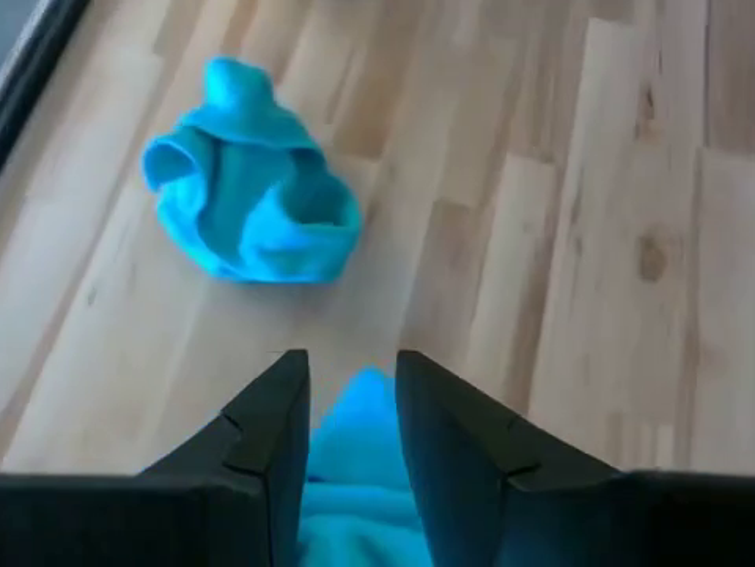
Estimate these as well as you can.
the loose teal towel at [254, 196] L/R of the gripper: left
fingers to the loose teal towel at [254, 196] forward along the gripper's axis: 21.8 cm
